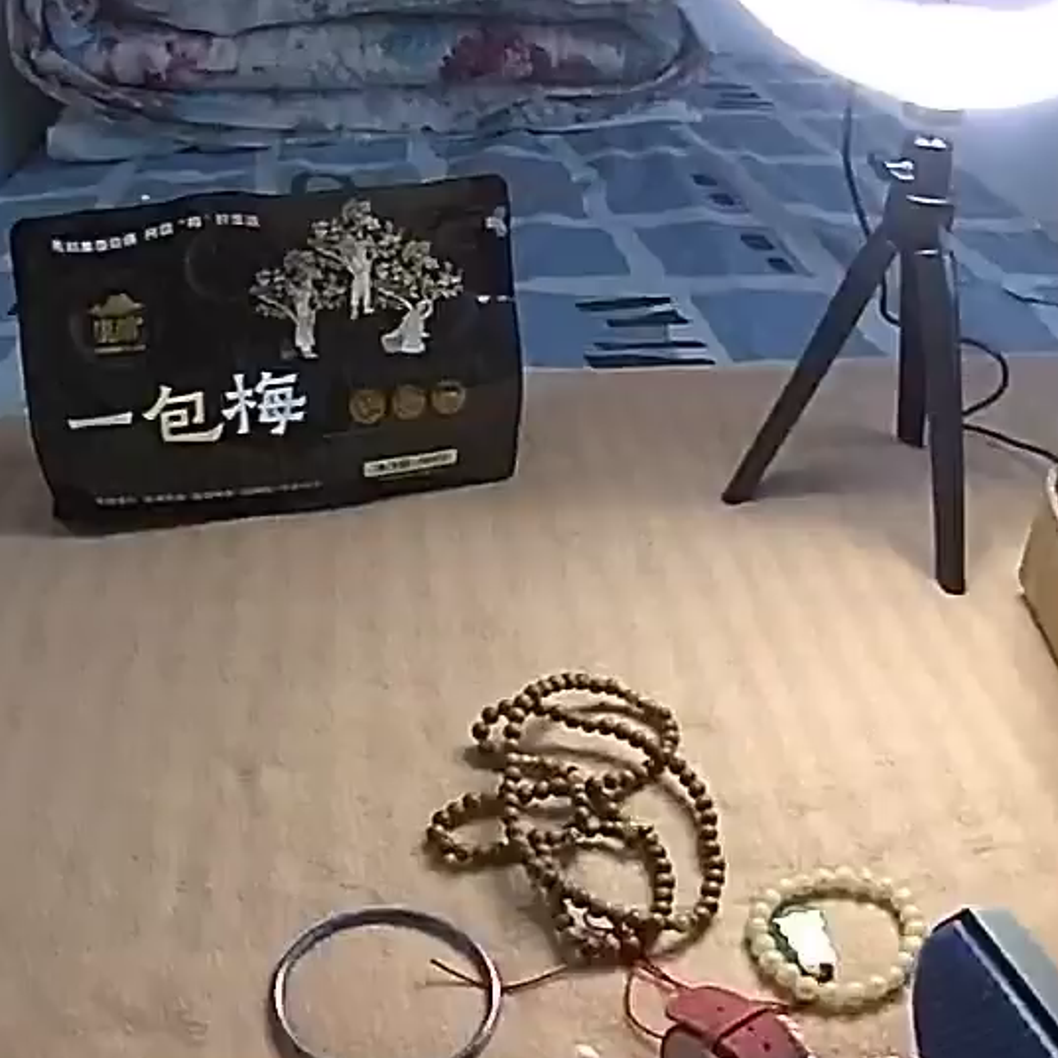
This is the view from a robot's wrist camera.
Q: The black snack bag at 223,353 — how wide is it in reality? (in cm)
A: 15.2
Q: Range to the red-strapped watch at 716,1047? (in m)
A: 0.285
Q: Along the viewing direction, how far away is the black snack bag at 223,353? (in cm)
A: 56.1
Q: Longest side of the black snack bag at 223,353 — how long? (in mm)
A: 236
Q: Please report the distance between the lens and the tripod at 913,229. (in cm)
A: 49.9
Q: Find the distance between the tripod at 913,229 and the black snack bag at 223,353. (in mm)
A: 325
